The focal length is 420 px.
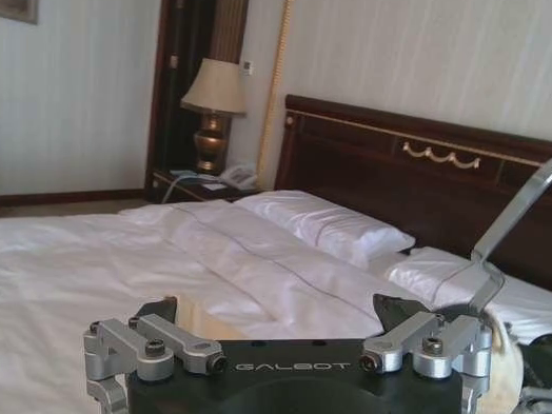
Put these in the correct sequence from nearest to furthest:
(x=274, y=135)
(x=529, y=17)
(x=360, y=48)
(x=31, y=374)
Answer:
(x=31, y=374)
(x=529, y=17)
(x=360, y=48)
(x=274, y=135)

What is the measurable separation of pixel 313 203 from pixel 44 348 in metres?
1.541

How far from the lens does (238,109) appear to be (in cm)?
262.6

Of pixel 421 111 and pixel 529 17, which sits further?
pixel 421 111

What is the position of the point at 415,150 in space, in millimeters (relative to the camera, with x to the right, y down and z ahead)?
(642, -263, 1941)

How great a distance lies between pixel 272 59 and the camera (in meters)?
2.608

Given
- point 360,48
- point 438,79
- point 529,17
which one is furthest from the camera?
point 360,48

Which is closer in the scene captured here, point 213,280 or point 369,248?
point 213,280

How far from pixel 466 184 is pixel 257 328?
1.191 m

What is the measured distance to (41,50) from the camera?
2.998 meters

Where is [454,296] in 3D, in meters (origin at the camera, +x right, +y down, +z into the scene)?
(0.597, 0.300, 1.409)

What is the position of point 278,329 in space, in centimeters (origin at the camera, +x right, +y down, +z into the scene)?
(0.6, 32.6, 110.5)

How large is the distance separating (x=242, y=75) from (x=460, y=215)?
1.703 meters

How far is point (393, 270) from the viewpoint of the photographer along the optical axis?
1.557 meters

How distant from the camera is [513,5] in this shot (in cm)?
166.8

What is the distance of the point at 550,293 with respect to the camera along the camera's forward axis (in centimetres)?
150.8

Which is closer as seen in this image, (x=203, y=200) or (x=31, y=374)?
(x=31, y=374)

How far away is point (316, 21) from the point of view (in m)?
2.350

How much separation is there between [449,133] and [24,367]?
5.714 feet

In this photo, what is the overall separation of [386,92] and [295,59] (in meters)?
0.661

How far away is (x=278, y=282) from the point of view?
4.156 feet

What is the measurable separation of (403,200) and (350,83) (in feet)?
2.275

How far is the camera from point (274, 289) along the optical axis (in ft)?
4.068
